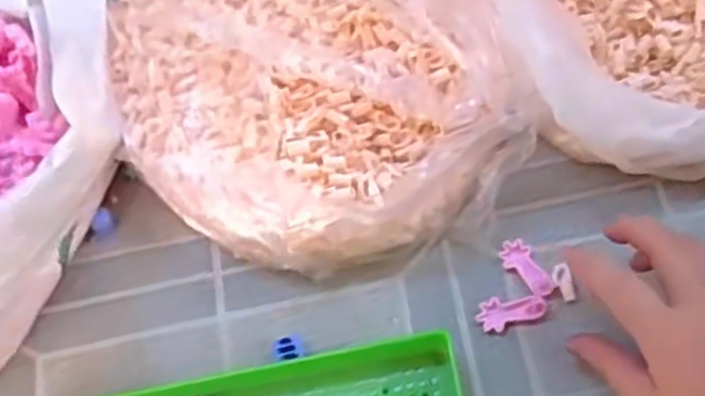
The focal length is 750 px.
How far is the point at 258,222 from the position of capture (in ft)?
1.41

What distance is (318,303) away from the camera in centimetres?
45.8

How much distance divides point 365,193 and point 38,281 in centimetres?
18.8

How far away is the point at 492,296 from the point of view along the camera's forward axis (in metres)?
0.44

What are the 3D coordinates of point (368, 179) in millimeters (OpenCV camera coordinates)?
(11, -11, 446)

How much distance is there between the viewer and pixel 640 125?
1.346 ft

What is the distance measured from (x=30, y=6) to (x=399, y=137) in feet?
0.77

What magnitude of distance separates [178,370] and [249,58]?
18.8 centimetres

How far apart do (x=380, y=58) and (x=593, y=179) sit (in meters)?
0.15

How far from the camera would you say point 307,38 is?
1.530ft

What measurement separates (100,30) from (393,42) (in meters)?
0.18

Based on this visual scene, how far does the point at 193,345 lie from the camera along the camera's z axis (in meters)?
0.45

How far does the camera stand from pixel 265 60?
46.2 cm

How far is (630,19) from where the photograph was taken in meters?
0.46

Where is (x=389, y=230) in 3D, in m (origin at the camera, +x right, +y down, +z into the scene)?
(0.023, 0.019, 0.438)

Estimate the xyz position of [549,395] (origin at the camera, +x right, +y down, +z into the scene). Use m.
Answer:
(0.112, 0.112, 0.408)

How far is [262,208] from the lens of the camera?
1.393 ft
